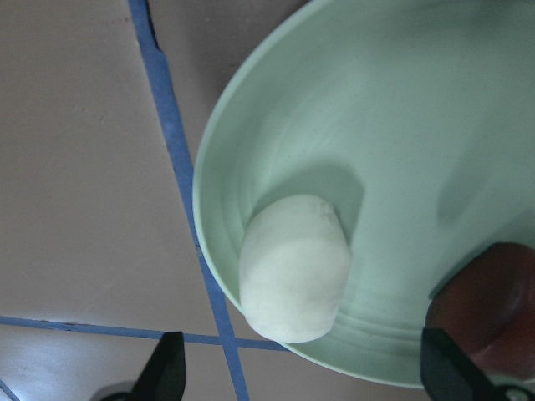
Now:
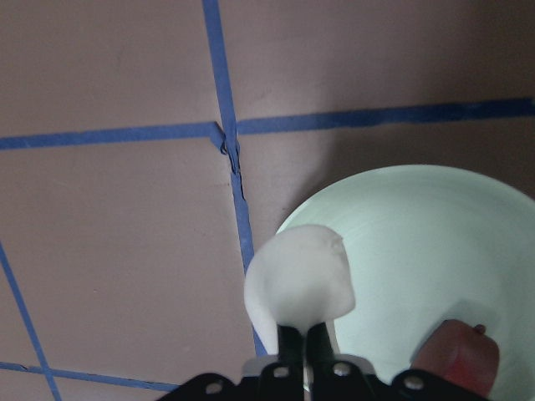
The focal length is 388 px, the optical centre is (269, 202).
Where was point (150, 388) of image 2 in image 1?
[74, 329]
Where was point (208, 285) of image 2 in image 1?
[124, 199]
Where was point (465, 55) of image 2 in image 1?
out of view
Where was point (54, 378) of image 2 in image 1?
out of view
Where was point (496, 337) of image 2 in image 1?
out of view
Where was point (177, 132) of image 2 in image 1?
out of view
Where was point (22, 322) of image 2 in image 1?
out of view
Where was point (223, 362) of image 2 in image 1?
[164, 299]
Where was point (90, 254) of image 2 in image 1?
out of view
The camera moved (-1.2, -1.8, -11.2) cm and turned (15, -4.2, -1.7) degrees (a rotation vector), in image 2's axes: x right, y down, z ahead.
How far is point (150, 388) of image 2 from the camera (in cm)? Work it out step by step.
In image 1: (74, 329)
Lens distortion: small
With the camera's turn undone = (74, 329) rotated by (-15, 4.2, 1.7) degrees = (81, 441)
Shift in x = 81 − 150 = -69 px
Pixels from centre = 81 − 269 = -188 px
Depth = (focal length × move right − pixels from centre × move ahead) ÷ shift = (388 × (-1.2) − (-188) × (-11.2)) ÷ (-69) = (-465.6 − 2105.6) ÷ (-69) = -2571.2 ÷ (-69) = 37.3 cm
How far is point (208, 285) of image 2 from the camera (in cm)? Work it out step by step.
In image 1: (124, 199)
Lens distortion: small
With the camera's turn undone = (124, 199) rotated by (-15, 4.2, 1.7) degrees = (150, 298)
Shift in x = 150 − 208 = -58 px
Pixels from centre = 150 − 269 = -119 px
Depth = (focal length × move right − pixels from centre × move ahead) ÷ shift = (388 × (-1.2) − (-119) × (-11.2)) ÷ (-58) = (-465.6 − 1332.8) ÷ (-58) = -1798.4 ÷ (-58) = 31.0 cm
